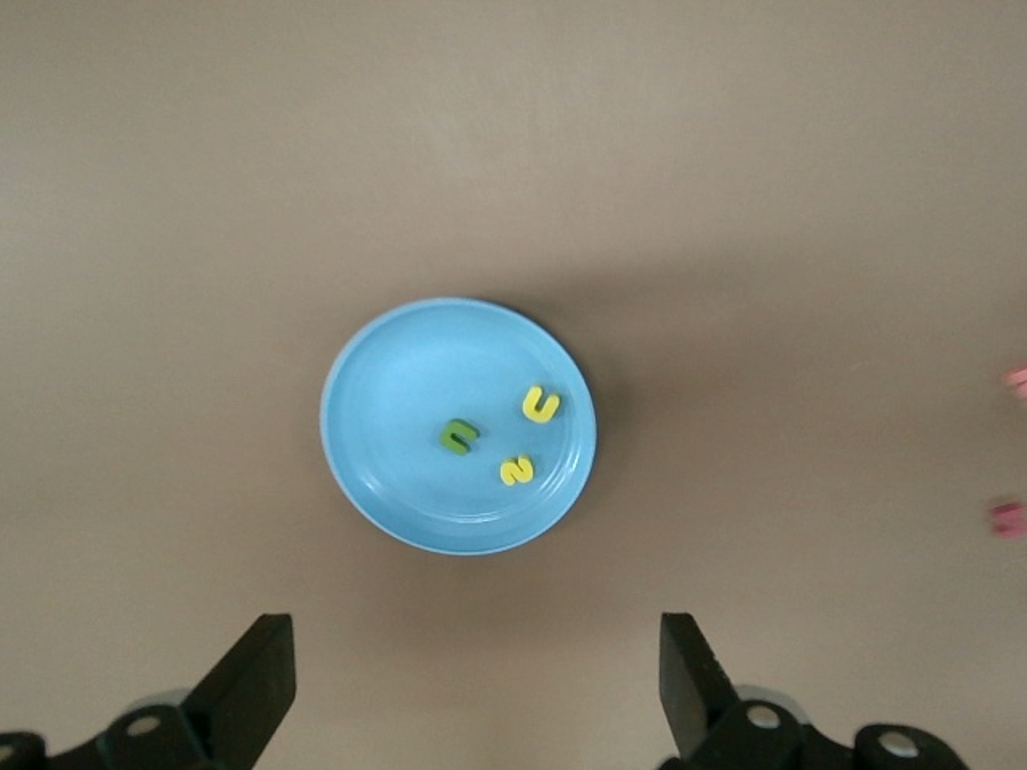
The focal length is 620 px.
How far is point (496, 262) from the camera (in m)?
0.427
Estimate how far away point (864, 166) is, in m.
0.396
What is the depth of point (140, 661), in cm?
55.3
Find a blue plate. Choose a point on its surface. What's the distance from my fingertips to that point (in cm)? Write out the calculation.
Where the fingertips would meet: at (479, 627), depth ≈ 16.4 cm
Blue plate: at (434, 361), depth ≈ 44.7 cm
Ahead = object depth - fingertip depth = 44.7 - 16.4 = 28.3 cm
Right of the fingertips ≈ -5.0 cm
Down from the fingertips ≈ -8.4 cm
Distance = √(ahead² + right² + down²) = √(28.3² + (-5.0)² + (-8.4)²) = 29.9 cm
